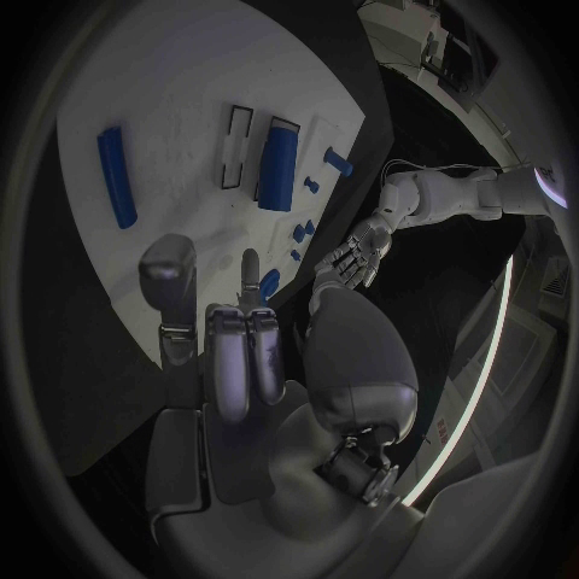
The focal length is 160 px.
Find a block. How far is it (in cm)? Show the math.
Pixel: (279, 168)
Opposite edges: (272, 210), (282, 119)
Apparent span = √((282 − 272)² + (210 − 119)²) = 92 px
True span ≈ 6.9 cm
Depth = focal length × true span / apparent span = 160 × 6.9 / 92 = 12.0 cm
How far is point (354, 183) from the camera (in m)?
0.393
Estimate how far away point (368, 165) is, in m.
0.396
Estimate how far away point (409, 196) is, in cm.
29.1
